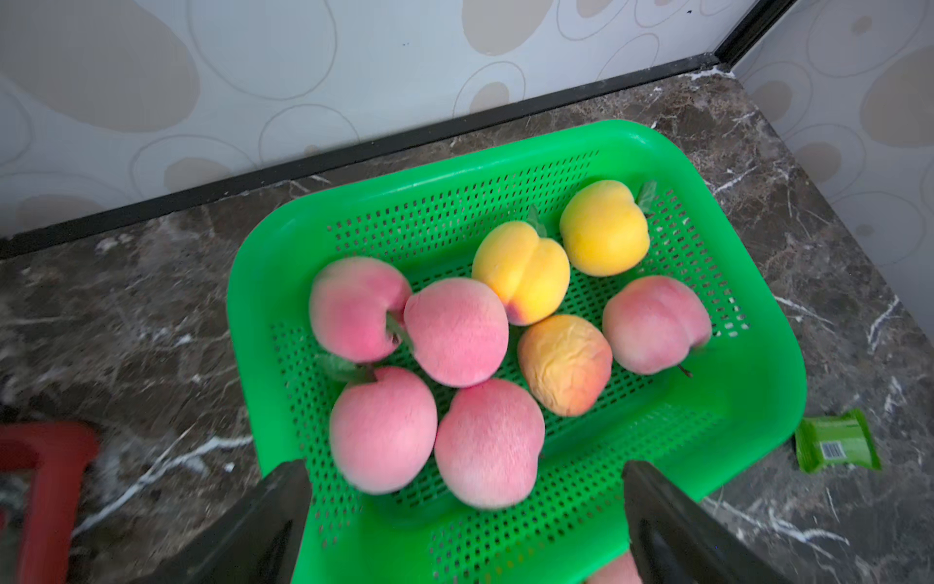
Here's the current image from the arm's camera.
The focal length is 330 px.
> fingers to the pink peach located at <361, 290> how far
16.2 centimeters
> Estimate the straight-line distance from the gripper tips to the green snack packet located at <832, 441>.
44.0 centimeters
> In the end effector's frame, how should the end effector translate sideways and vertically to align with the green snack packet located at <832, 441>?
right: 36.6 centimeters, then down: 18.2 centimeters
